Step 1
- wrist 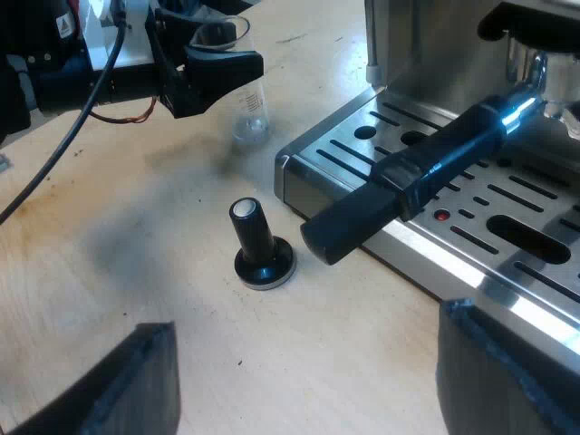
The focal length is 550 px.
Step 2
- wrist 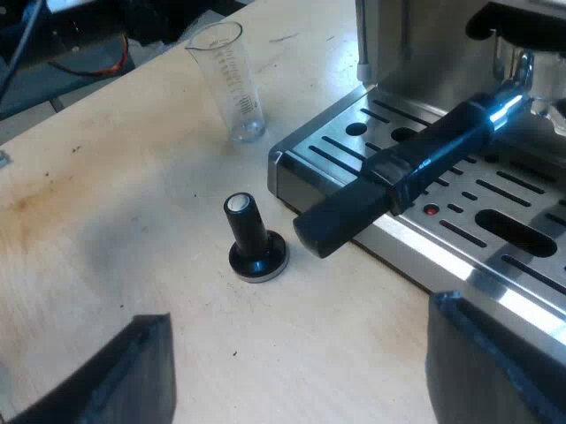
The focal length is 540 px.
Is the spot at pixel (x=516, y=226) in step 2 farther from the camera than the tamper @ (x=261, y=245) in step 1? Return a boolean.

false

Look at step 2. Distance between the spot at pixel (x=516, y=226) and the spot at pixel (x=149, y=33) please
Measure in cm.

30.3 cm

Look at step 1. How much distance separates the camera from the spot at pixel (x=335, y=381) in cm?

38.2 cm

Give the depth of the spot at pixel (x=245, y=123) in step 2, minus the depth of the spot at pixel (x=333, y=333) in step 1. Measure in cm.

15.1 cm

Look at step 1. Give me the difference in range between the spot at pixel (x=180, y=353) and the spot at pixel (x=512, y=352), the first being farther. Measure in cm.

32.9 cm

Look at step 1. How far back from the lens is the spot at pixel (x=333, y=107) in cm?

60.8 cm

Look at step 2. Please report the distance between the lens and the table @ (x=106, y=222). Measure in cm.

54.0 cm

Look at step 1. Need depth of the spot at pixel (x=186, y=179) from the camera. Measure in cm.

56.9 cm

